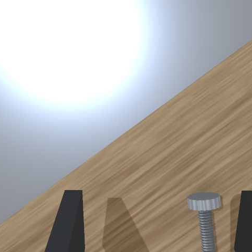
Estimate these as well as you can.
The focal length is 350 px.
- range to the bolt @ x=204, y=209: 5 inches.
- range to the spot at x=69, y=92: 5 inches.
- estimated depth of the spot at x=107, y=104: 5 inches.
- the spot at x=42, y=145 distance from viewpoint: 5 inches.
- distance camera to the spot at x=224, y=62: 5 inches.
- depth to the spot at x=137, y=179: 5 inches.
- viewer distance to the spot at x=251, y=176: 5 inches.
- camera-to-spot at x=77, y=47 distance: 5 inches.
